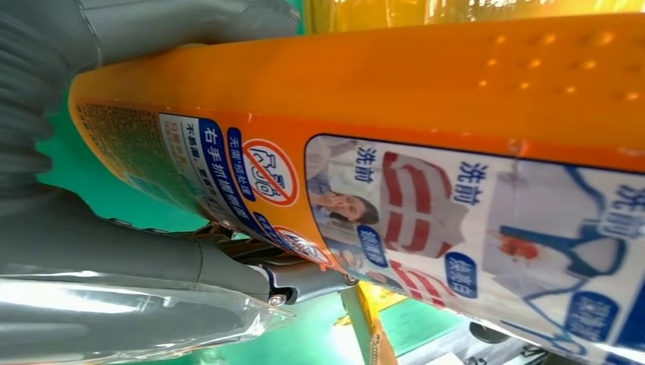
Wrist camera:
Find the distance between the spot at (79, 185) and the spot at (117, 198). Answer in centimetres.
Answer: approximately 2.7 centimeters
please estimate depth for the spot at (112, 186)
Answer in centimetres.
Answer: approximately 25.7 centimeters
camera to the spot at (79, 185) distance pls
Answer in centimetres.
Answer: approximately 24.7 centimeters
How far from the camera would you say the spot at (117, 198) is, in centimetres?
Answer: approximately 26.3 centimeters
